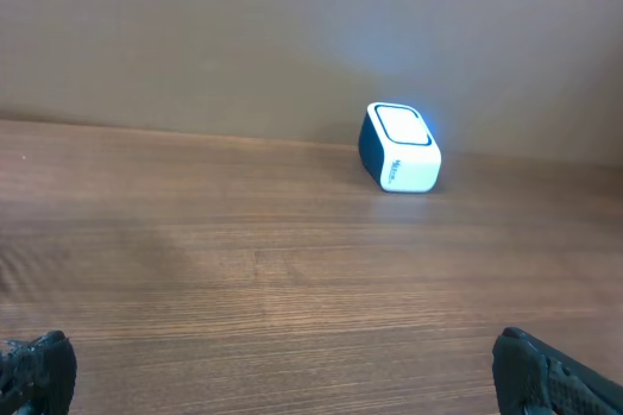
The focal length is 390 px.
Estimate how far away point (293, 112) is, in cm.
60.5
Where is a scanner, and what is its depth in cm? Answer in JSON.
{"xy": [400, 146], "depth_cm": 51.2}
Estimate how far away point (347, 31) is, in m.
0.552
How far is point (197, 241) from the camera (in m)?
0.378
